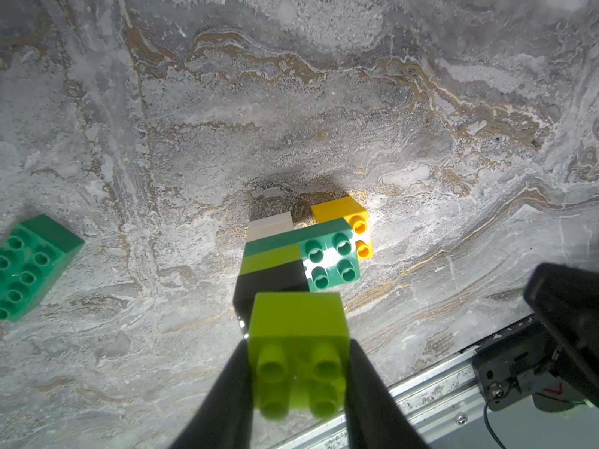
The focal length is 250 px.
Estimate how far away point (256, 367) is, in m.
0.076
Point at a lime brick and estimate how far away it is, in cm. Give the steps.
Pixel: (299, 337)
Opposite edges: (248, 356), (348, 354)
Apparent span = √((348 − 248)² + (356 − 354)²) = 100 px
Real span ≈ 3.1 cm
Depth = focal length × real span / apparent span = 250 × 3.1 / 100 = 7.8 cm
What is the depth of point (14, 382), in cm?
20.5
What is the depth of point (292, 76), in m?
0.167
